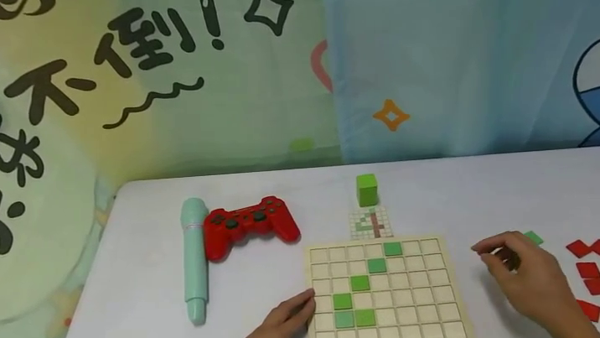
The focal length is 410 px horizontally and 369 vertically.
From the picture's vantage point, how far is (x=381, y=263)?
0.617 m

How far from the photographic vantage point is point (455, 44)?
60.6 centimetres

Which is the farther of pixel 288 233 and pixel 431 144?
pixel 431 144

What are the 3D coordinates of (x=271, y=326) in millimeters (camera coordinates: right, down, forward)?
(-36, 224, 512)

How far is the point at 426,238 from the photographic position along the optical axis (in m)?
0.636

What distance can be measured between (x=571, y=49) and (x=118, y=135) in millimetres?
736

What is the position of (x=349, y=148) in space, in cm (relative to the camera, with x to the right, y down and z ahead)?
(9.3, -4.3, 78.2)

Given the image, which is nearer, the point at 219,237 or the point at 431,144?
the point at 219,237

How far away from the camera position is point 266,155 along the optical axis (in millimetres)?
827

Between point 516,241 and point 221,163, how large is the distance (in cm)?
56.4

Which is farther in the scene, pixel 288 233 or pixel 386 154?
pixel 386 154

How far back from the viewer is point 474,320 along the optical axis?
0.540m

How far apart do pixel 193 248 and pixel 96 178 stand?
0.232 m

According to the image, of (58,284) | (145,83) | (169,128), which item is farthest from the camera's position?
(169,128)

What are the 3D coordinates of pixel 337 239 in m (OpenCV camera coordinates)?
(0.061, 0.125, 0.652)

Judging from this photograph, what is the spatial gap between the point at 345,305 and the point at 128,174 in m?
0.484

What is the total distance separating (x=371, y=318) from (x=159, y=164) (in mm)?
513

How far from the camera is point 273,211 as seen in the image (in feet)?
2.165

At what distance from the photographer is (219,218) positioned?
2.191ft

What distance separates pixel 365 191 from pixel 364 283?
165 mm

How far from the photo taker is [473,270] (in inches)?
23.09

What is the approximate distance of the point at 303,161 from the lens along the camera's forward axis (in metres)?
0.827

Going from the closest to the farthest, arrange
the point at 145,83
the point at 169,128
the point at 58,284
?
the point at 58,284, the point at 145,83, the point at 169,128
